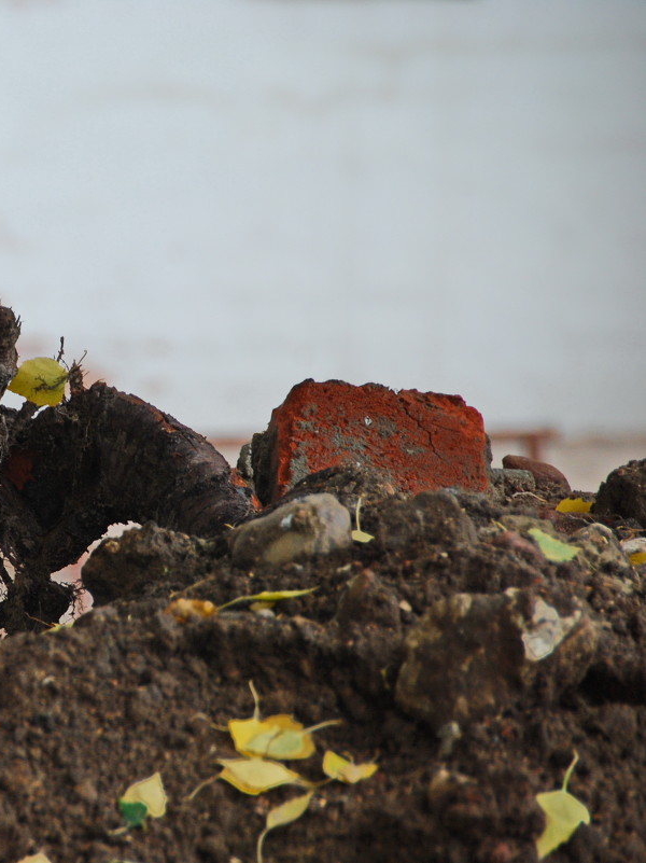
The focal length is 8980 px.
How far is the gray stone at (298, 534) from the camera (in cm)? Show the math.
Opposite edges: (230, 545), (350, 517)
True size ≈ 6.1 cm
Apparent size = √((350 − 230)² + (545 − 517)²) = 123 px
Distance from the camera = focal length × true size / apparent size = 8980 × 6.1 / 123 = 445.3 cm
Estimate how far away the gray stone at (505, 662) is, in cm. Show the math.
Opposite edges: (394, 695), (595, 625)
True size ≈ 10.4 cm
Apparent size = √((595 − 394)² + (695 − 625)²) = 213 px
Distance from the camera = focal length × true size / apparent size = 8980 × 10.4 / 213 = 438.5 cm
